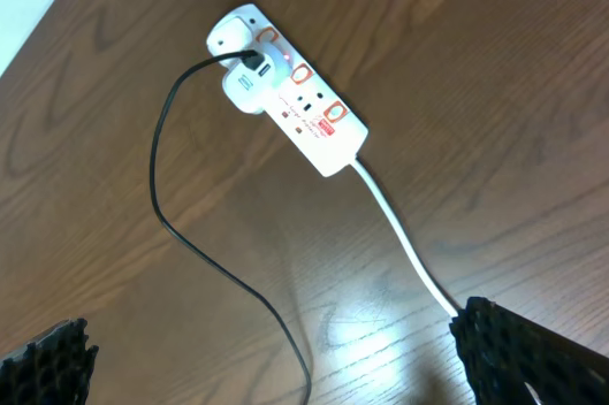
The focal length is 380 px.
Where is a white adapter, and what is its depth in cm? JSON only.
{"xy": [274, 84], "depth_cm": 37.0}
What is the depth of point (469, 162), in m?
0.376
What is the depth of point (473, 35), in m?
0.360
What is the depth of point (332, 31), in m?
0.398
